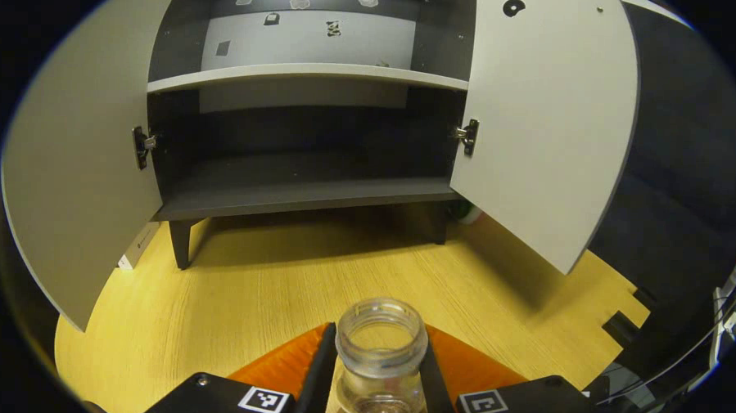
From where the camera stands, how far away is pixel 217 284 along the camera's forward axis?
32.6 centimetres

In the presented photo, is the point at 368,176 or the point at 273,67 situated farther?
the point at 368,176

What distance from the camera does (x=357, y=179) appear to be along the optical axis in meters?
0.409

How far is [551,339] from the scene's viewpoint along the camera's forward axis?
0.802 feet

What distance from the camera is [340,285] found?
0.346 m

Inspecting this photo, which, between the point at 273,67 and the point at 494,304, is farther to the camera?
the point at 494,304

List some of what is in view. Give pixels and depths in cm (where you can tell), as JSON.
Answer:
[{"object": "cabinet", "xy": [304, 199], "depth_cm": 34.5}, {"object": "clear glass bottle", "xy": [382, 361]}, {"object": "wooden table", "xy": [227, 304], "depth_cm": 29.4}]

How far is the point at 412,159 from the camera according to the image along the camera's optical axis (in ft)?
1.651

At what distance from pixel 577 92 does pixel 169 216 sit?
49.8 centimetres

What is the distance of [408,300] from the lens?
0.323 meters

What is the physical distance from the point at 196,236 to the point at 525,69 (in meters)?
0.592

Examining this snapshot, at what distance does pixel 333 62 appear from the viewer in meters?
0.495

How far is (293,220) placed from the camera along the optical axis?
48.9cm

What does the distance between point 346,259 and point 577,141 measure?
1.162 ft

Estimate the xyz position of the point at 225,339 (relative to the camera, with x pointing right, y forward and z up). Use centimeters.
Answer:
(-17.5, 24.3, -17.8)

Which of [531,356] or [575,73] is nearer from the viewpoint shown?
[575,73]

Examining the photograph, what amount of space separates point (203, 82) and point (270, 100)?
26.1 centimetres

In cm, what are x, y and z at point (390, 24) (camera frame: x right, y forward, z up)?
(4.5, 46.7, 48.0)
